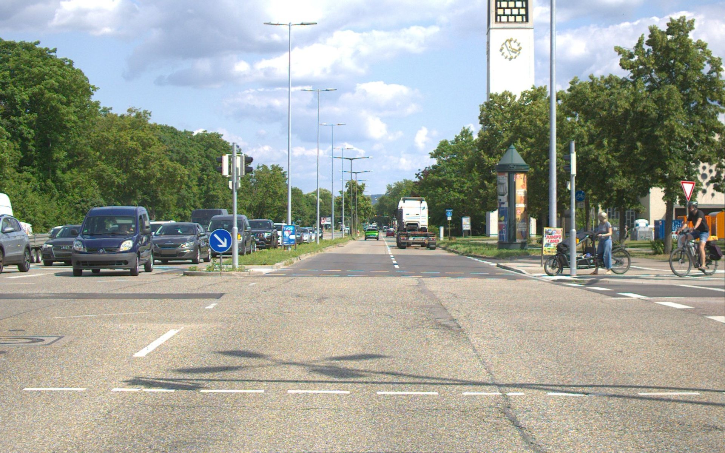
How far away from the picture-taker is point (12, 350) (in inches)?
518

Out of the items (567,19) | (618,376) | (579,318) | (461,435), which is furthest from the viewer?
(567,19)

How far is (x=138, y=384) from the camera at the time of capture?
35.4 feet

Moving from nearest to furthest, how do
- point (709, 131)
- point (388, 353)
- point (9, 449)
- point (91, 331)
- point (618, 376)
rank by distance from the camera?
1. point (9, 449)
2. point (618, 376)
3. point (388, 353)
4. point (91, 331)
5. point (709, 131)

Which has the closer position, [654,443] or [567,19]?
[654,443]

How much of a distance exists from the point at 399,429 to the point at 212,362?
12.7 ft

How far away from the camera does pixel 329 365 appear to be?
12226mm

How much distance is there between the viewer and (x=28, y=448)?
804 cm

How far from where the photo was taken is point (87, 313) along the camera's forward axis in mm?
17923

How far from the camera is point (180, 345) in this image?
1366 cm

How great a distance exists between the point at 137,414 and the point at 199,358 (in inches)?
129

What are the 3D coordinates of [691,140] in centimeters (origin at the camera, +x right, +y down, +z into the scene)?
(1428, -347, 5571)

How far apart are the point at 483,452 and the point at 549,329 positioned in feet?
25.6

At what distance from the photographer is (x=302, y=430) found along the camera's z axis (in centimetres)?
880

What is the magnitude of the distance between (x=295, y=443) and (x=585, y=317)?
31.8 ft

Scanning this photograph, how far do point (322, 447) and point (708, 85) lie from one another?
4967 cm

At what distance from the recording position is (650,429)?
29.4 feet

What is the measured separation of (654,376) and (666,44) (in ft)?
146

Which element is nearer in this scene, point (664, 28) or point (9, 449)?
point (9, 449)

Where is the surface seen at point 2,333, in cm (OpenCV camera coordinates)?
(-411, 127, 1486)

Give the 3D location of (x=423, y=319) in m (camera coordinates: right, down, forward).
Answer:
(0.84, 1.28, 17.20)

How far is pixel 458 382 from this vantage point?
36.9 ft

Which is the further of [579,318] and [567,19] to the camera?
[567,19]
